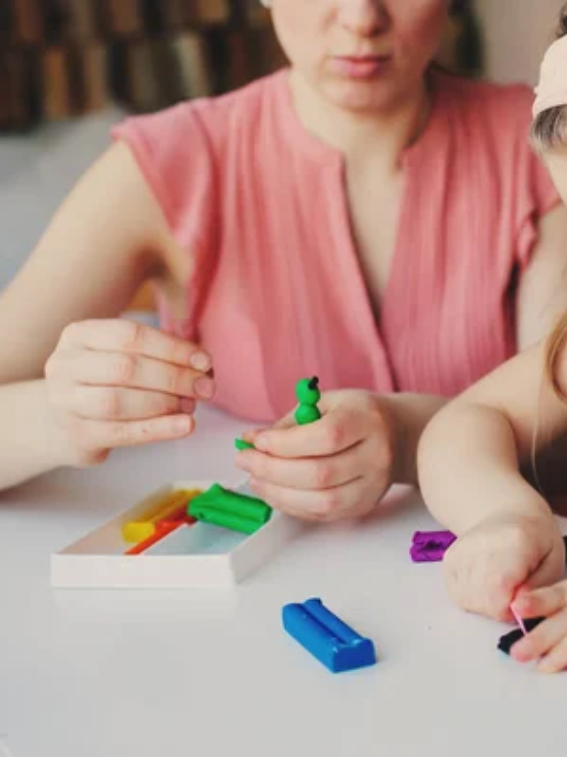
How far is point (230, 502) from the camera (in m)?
1.005
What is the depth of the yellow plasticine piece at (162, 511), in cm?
102.1
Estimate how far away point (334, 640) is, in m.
0.782
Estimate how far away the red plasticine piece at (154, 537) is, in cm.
97.2
